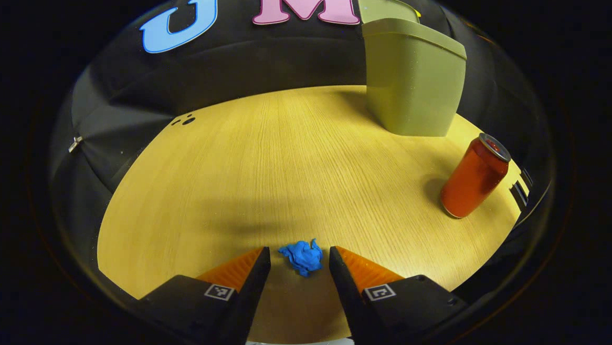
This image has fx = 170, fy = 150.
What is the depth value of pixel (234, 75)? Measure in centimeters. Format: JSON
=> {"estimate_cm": 45.4}
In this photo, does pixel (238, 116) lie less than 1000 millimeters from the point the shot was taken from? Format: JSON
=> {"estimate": true}
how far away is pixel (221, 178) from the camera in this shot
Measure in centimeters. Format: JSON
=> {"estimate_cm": 24.3}
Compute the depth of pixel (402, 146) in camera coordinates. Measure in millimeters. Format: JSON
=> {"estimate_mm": 272}
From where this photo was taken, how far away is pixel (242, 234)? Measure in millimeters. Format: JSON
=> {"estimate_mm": 171}
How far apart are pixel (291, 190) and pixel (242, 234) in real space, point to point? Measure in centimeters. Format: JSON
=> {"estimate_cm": 8.9}
